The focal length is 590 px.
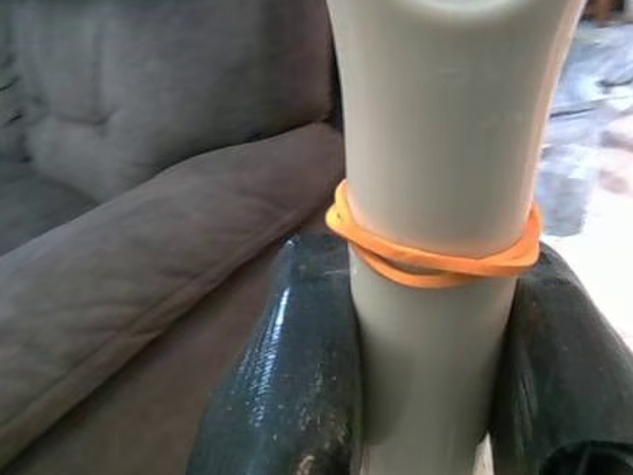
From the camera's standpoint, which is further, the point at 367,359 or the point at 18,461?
the point at 18,461

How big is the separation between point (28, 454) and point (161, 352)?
5.29 inches

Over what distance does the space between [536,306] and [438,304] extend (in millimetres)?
15

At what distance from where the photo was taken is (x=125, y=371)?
0.572m

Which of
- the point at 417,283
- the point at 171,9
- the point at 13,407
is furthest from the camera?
the point at 171,9

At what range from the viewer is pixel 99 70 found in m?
0.862

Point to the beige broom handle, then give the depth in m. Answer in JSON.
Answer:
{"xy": [442, 168], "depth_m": 0.057}

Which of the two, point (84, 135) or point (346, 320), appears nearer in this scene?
point (346, 320)

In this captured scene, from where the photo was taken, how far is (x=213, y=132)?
0.781 meters

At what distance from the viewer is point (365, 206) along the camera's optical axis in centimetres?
6.3

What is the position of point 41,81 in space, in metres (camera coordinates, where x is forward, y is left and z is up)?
(1.022, 0.453, 0.259)

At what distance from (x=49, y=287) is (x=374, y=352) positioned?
52.4cm

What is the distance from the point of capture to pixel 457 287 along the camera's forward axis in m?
0.062

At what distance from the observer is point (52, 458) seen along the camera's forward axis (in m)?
0.538

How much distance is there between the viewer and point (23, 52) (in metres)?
1.069

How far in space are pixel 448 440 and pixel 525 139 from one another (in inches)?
1.75

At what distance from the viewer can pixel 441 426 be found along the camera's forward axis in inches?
3.08

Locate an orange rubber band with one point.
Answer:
(436, 262)

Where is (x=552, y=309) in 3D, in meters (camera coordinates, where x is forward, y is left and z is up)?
(0.070, -0.029, -0.009)
